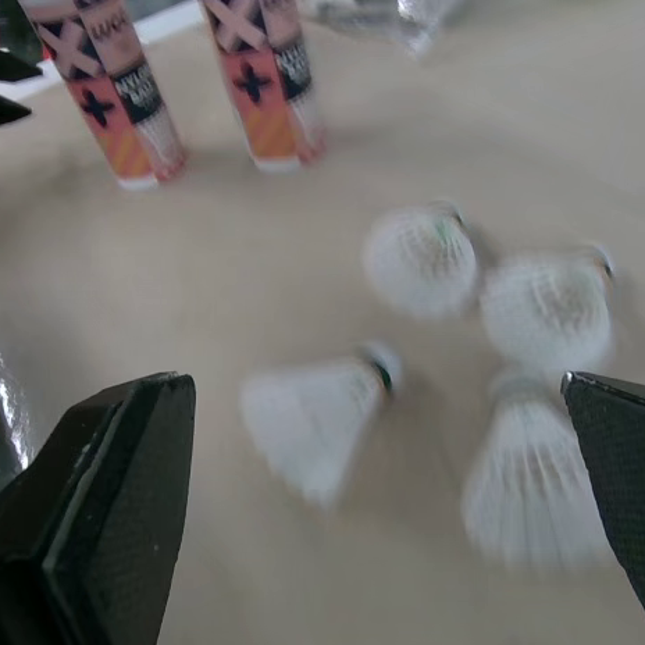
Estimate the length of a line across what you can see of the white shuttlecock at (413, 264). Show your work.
Real span: about 6.4 cm
Endpoints: (367, 274), (475, 253)
Span in the image = sqrt((475 - 367)^2 + (274 - 253)^2) = 110 px
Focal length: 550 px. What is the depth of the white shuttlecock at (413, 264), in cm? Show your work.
Distance from the camera = focal length * real span / span in the image = 550 * 6.4 / 110 = 32.0 cm
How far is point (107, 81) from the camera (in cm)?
38.1
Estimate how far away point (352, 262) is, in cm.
33.6
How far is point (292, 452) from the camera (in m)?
0.250
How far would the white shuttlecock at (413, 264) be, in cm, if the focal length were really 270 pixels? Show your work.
Distance from the camera = focal length * real span / span in the image = 270 * 6.4 / 110 = 15.7 cm
